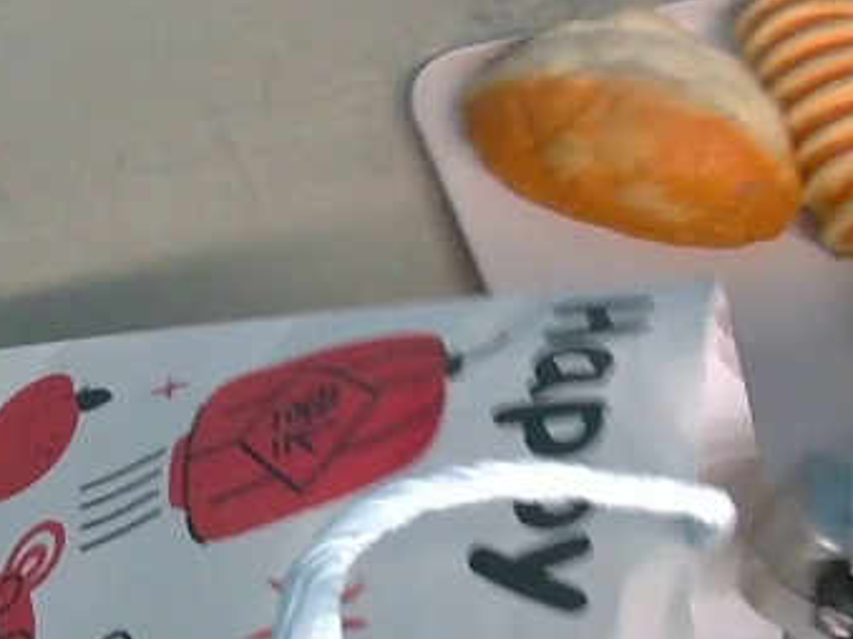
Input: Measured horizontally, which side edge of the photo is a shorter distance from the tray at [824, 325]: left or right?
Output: right
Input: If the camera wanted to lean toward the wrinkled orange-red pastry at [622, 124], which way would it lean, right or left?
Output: right
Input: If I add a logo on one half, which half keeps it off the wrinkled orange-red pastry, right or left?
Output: left
